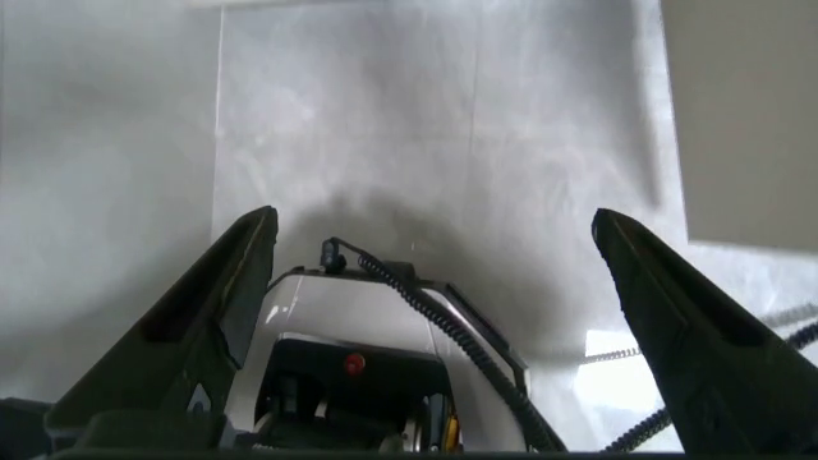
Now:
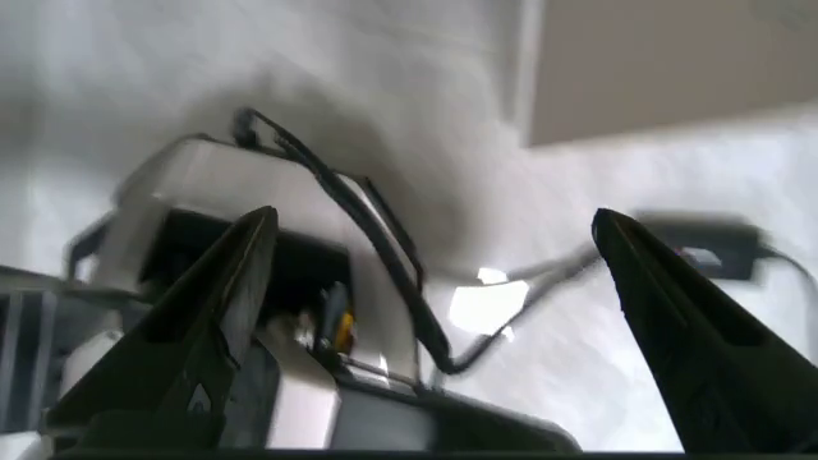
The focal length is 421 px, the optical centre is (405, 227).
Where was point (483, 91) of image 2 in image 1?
[622, 180]
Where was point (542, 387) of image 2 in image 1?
out of view
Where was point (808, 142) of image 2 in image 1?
out of view
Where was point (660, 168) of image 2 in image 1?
out of view
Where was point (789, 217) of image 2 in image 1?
out of view
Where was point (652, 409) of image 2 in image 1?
out of view
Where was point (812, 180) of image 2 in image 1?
out of view
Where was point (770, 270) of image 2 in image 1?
out of view
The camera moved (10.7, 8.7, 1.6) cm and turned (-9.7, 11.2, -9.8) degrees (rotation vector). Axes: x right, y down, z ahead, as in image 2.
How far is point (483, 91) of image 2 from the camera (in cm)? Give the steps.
Match in image 1: (622, 180)
Lens distortion: small
Corrected for the turn = (622, 180) rotated by (9.7, -11.2, 9.8) degrees = (541, 142)
Parallax in x = 541 - 483 = 58 px
Pixels from centre = 541 - 405 = 136 px
Depth = (focal length * move right - pixels from centre * move ahead) / parallax = (421 * 10.7 - 136 * 1.6) / 58 = (4504.7 - 217.6) / 58 = 4287.1 / 58 = 73.9 cm
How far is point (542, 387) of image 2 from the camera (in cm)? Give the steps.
Match in image 1: out of view, so can't triangulate
Depth by eye: about 81.5 cm
